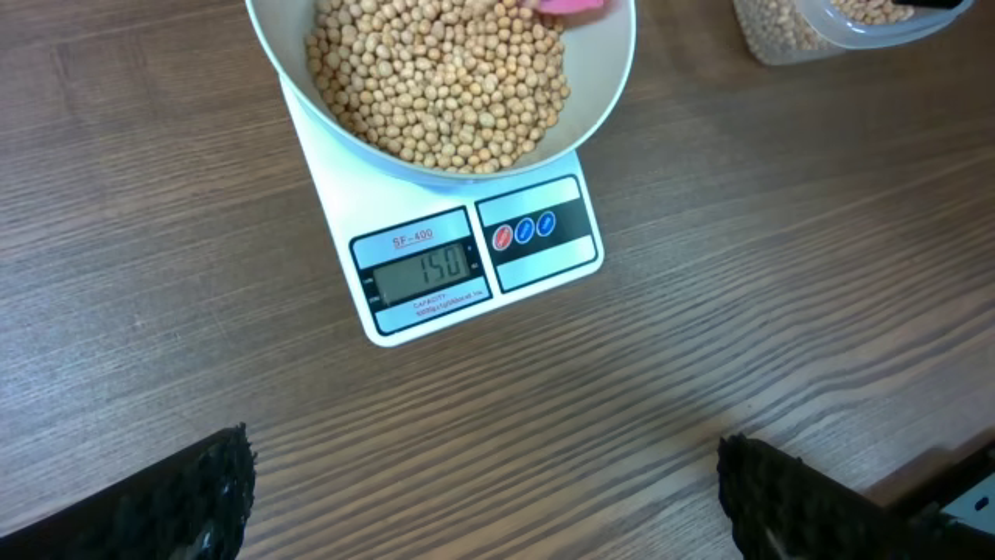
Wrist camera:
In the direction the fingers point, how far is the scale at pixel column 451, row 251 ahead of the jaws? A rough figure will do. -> The scale at pixel column 451, row 251: 19cm.
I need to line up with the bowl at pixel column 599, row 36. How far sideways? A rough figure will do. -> Close to 5cm to the right.
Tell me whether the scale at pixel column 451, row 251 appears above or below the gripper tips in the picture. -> In the picture, the scale at pixel column 451, row 251 is above the gripper tips.
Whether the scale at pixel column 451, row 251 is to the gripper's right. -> Nope.
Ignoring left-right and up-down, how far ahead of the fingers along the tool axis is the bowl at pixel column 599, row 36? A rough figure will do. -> Estimated 21cm.
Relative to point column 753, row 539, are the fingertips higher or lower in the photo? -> In the photo, the fingertips appear higher than point column 753, row 539.
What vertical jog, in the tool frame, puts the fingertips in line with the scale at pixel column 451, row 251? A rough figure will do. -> Go 4cm down.
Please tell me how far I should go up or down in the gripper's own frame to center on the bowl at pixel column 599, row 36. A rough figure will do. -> It's 7cm up in the gripper's frame.
